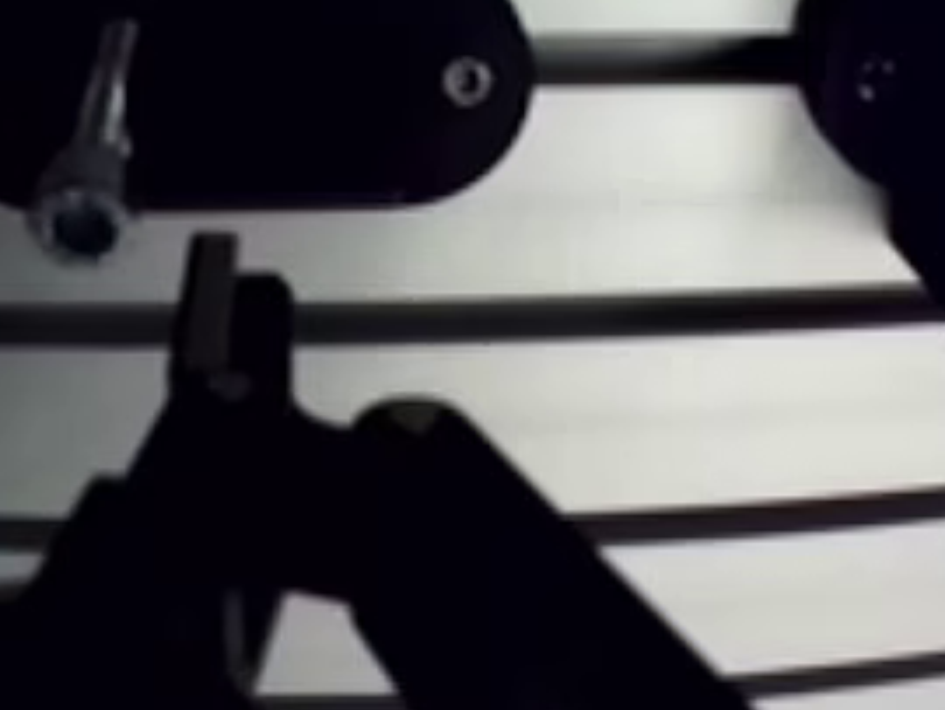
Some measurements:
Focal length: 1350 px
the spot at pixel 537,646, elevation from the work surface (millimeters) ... 141
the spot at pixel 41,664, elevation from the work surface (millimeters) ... 151
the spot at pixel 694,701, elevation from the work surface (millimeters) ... 149
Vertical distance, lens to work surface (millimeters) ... 220
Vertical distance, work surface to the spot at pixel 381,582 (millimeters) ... 119
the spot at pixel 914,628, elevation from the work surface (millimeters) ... 0
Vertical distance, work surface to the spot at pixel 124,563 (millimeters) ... 138
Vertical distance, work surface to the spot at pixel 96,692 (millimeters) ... 154
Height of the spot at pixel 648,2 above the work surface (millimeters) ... 0
